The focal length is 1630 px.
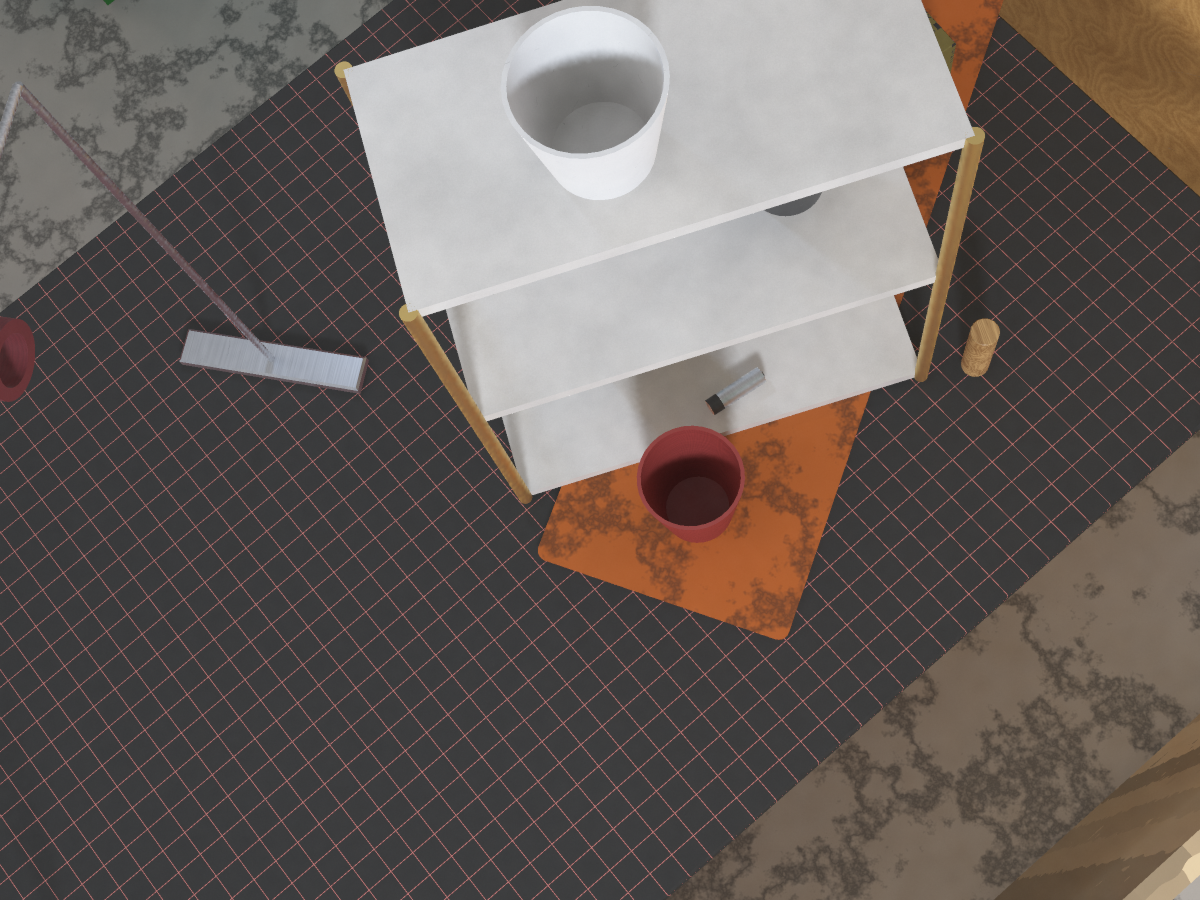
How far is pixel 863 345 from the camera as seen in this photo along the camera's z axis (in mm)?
1313

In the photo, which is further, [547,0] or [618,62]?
[547,0]

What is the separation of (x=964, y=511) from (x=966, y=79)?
1.233 ft

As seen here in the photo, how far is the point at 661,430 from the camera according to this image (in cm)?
131.3

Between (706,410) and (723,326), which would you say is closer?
(723,326)

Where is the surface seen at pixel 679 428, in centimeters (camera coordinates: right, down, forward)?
(6.0, -1.6, 122.4)

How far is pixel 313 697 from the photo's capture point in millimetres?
1299

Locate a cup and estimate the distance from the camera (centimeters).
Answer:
(691, 482), 130.5 centimeters

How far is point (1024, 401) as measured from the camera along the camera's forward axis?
1.299m

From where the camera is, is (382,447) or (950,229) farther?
(382,447)

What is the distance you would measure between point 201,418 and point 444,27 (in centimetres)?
41.0

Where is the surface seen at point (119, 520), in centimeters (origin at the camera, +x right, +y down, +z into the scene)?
(-40.1, 5.9, 136.0)

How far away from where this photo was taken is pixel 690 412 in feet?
4.311

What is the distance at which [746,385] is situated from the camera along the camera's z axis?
1300mm

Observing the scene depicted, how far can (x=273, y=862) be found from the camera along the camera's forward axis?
1266 millimetres

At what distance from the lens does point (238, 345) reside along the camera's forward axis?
1378mm

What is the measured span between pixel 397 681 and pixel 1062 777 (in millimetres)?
916

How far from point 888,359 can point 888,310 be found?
0.042 metres
